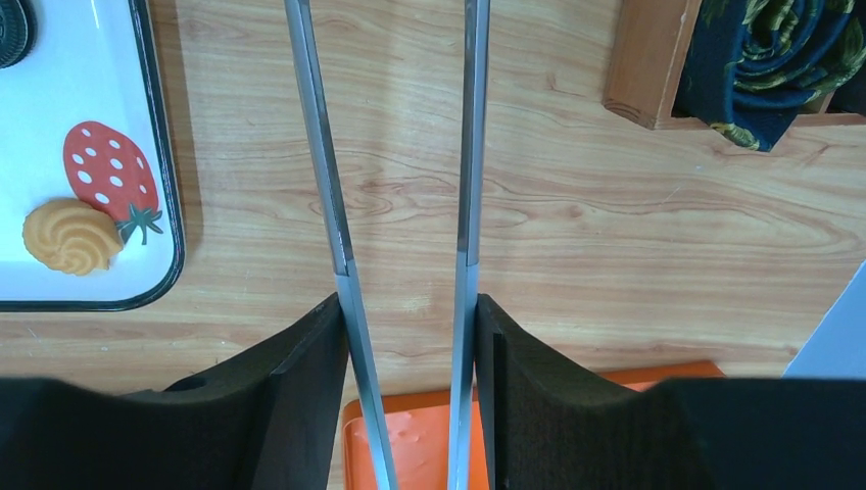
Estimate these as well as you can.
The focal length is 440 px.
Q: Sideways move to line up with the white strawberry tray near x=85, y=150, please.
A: 158 mm left.
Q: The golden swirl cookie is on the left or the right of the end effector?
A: Left.
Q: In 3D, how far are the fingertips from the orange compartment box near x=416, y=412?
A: 213 mm.
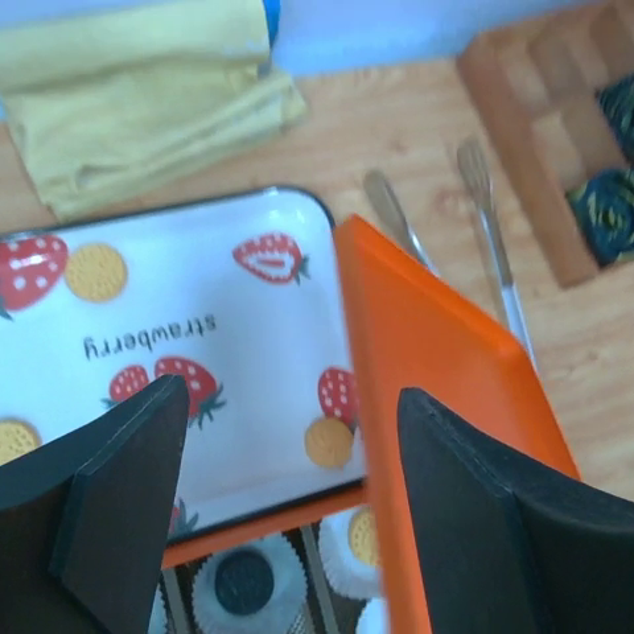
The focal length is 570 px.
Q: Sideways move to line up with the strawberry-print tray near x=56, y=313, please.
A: 192 mm left.
